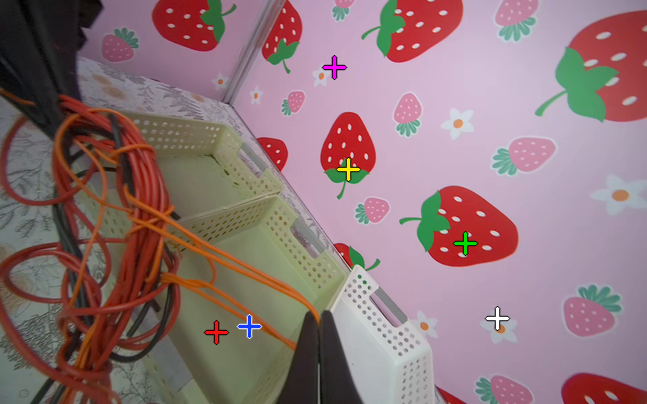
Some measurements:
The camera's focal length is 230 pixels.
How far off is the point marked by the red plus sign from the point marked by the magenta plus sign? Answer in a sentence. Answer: Measured point to point, the point marked by the magenta plus sign and the point marked by the red plus sign are 64.4 cm apart.
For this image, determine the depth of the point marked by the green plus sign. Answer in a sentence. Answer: In camera coordinates, the point marked by the green plus sign has a depth of 49.8 cm.
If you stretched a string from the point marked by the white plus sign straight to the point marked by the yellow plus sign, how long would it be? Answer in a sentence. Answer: A straight line from the point marked by the white plus sign to the point marked by the yellow plus sign would be 45.6 cm long.
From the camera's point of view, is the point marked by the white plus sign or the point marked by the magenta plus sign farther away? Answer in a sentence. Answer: Of the point marked by the magenta plus sign and the point marked by the white plus sign, the more distant from the viewpoint is the point marked by the magenta plus sign.
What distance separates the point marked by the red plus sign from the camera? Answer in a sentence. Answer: The distance between the lens and the point marked by the red plus sign is 30.4 cm.
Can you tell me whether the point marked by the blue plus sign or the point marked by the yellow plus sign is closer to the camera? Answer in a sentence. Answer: In the depth comparison of the point marked by the blue plus sign and the point marked by the yellow plus sign, the closer one is the point marked by the blue plus sign.
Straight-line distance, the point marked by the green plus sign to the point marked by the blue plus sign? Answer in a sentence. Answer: The vector from the point marked by the green plus sign to the point marked by the blue plus sign has a length of 46.3 cm.
